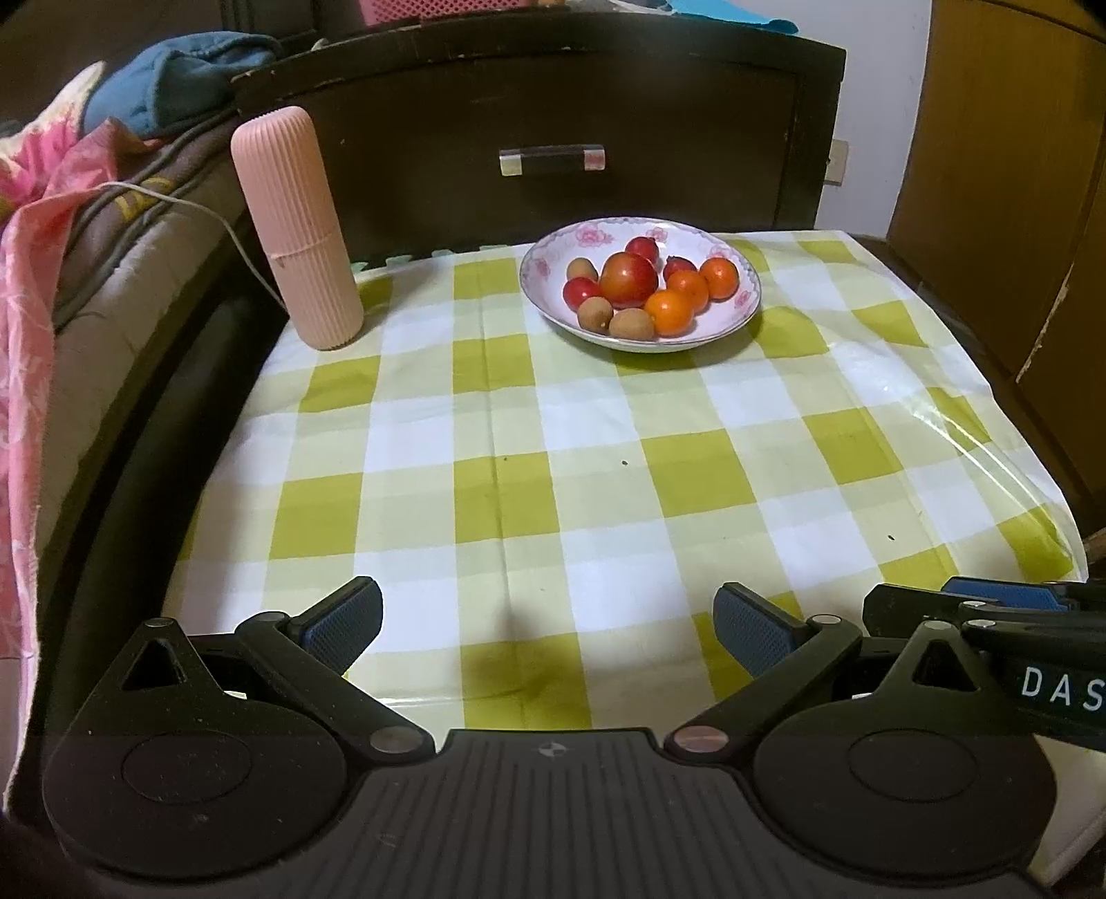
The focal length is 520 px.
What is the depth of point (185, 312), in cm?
31.2
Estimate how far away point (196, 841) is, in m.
0.034
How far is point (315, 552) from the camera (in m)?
0.265
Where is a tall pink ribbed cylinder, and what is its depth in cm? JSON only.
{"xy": [296, 227], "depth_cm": 28.9}
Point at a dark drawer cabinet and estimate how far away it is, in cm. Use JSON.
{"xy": [553, 124], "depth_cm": 37.4}
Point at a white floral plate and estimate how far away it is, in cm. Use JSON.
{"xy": [733, 323], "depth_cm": 34.2}
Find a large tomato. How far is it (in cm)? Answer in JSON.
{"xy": [628, 279], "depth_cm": 35.0}
